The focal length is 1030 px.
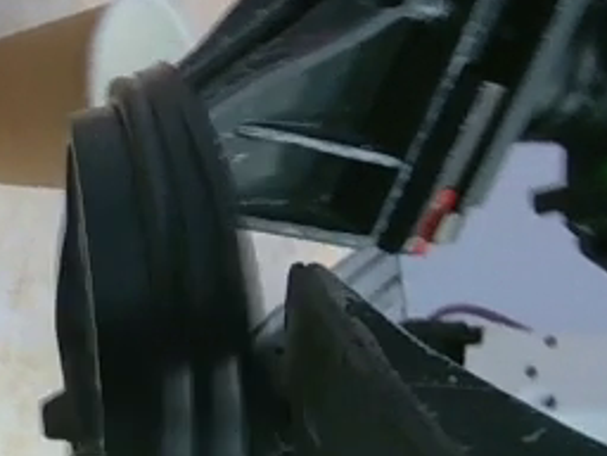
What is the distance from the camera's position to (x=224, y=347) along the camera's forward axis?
155 mm

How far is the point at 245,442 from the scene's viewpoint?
156 millimetres

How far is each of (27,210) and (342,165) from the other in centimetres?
26.7

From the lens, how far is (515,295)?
3.181ft

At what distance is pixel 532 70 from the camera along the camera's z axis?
10.32 inches

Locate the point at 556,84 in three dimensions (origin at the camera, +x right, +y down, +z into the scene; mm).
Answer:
(64, -38, 282)

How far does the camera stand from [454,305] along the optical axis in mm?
991

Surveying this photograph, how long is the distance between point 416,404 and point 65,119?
0.319 m

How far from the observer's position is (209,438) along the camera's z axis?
15.4cm

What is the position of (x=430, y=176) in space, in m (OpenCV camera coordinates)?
(0.030, -0.013, 0.263)

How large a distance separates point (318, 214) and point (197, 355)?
0.369 feet

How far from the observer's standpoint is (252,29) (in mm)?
239

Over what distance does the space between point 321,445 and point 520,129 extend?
0.184 metres

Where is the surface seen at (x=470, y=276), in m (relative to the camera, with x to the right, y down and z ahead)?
(0.146, 0.043, 0.981)

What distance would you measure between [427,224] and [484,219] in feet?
2.306

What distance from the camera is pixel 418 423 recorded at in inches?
3.66

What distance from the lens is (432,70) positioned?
0.826 feet
